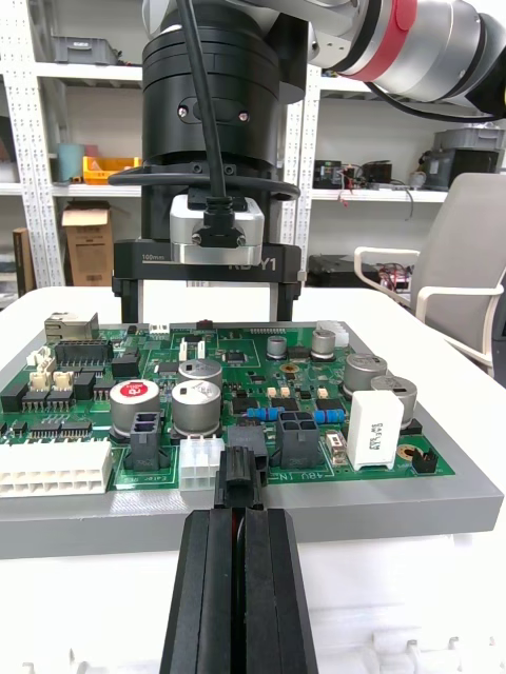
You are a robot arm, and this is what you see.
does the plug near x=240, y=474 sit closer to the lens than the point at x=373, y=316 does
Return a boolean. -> True
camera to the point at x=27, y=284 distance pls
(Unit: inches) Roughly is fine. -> 91 inches from the camera.
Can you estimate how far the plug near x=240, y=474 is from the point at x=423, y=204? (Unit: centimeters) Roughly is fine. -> That's roughly 299 centimeters.
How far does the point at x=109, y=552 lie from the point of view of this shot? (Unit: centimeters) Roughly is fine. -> 12 centimeters, roughly.
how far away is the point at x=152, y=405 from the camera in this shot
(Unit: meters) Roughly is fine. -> Roughly 0.15 meters.
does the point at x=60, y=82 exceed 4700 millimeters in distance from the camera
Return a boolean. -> False
